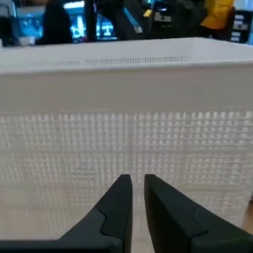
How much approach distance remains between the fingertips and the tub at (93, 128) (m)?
approximately 0.04 m
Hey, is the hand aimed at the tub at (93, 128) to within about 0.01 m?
no
